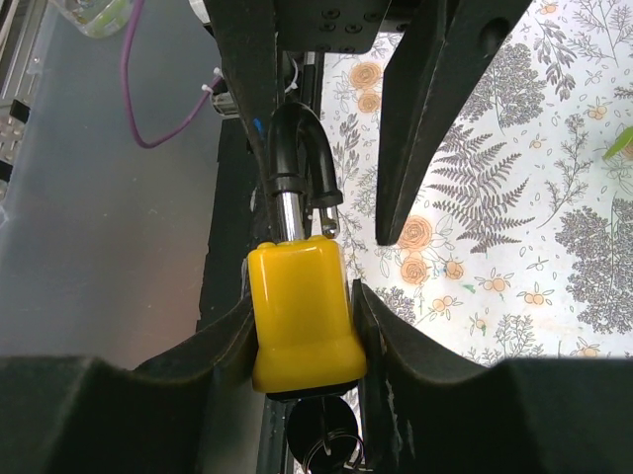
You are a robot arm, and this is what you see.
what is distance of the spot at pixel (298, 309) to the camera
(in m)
0.092m
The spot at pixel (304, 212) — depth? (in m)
0.106m
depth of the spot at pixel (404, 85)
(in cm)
12.9cm
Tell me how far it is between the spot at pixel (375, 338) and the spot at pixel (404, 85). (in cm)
8.4cm
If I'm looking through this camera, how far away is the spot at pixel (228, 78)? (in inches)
4.3in
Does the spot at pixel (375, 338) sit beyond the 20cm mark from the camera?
no
